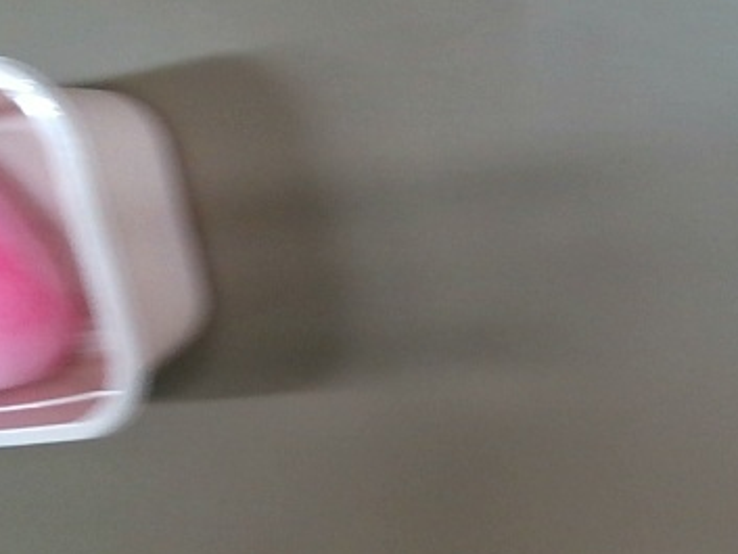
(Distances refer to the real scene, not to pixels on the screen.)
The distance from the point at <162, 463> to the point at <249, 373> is 12.6cm.
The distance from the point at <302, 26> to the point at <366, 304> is 19.6cm.
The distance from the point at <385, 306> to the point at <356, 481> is 15.2cm.
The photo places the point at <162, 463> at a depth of 69.8cm.
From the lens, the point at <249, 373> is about 64.9cm away.
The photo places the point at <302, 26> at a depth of 56.8cm.
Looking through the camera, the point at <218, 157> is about 61.1cm away.
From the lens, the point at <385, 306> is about 59.8cm away.
